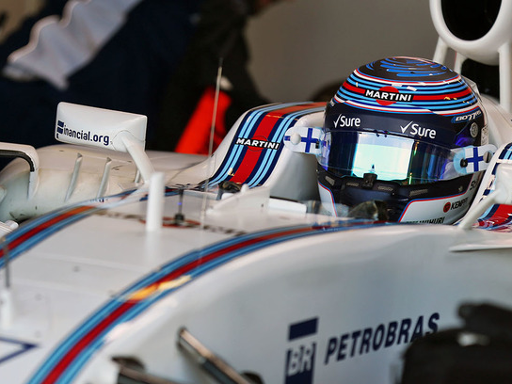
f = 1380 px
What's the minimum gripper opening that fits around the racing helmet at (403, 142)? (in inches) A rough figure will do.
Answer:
10in
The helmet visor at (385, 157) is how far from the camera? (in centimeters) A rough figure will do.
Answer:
216cm
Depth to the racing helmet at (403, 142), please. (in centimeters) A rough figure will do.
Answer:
215cm
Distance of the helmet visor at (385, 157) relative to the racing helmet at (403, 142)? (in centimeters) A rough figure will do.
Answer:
4cm
